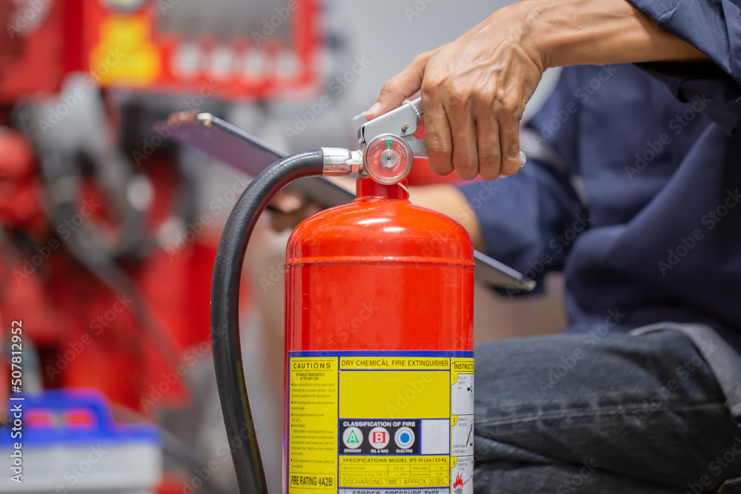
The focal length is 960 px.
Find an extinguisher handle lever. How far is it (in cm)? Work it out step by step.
Location: (404, 129)
Edges: (362, 124), (524, 154)
Size in pixels = sqrt((524 - 362)**2 + (154 - 124)**2) = 165 px
True size ~ 13.4 cm
Distance from the camera = focal length * true size / size in pixels = 960 * 13.4 / 165 = 78.0 cm
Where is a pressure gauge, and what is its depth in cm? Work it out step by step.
Location: (387, 159)
Edges: (384, 134), (391, 184)
Size in pixels = sqrt((391 - 384)**2 + (184 - 134)**2) = 50 px
True size ~ 4.0 cm
Distance from the camera = focal length * true size / size in pixels = 960 * 4.0 / 50 = 76.8 cm
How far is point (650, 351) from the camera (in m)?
0.915
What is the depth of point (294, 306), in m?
0.766
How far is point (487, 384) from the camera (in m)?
0.911
